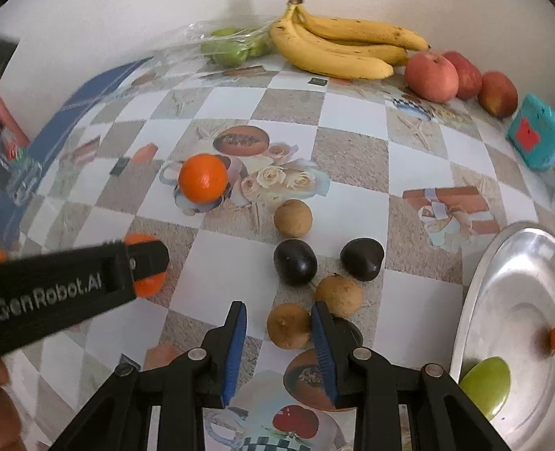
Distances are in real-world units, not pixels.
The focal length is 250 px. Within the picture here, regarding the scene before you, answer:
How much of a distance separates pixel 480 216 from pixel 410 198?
75mm

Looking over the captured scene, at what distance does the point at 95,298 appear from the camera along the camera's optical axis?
1.90 inches

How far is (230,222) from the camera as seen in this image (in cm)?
17.4

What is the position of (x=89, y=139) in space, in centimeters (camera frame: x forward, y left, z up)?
(25.3, 26.0, 12.7)

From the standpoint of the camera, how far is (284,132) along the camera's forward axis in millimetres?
213

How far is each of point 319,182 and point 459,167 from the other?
146 millimetres

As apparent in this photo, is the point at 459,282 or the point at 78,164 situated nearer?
the point at 459,282

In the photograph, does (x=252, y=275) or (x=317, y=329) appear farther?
(x=252, y=275)

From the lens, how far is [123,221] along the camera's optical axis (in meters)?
0.183

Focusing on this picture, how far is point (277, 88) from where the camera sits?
251 millimetres

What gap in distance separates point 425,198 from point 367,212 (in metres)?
0.057

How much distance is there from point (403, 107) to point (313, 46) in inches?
5.34

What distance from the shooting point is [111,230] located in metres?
0.180

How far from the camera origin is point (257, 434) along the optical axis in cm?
10.3

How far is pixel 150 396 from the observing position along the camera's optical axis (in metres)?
0.058

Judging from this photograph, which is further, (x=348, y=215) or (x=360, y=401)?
(x=348, y=215)

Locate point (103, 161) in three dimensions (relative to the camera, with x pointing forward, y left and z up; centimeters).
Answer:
(22.7, 20.1, 8.0)

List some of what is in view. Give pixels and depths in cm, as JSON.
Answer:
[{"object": "dark plums", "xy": [294, 261], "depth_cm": 13.2}, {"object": "brown fruit", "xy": [288, 325], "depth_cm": 11.9}]
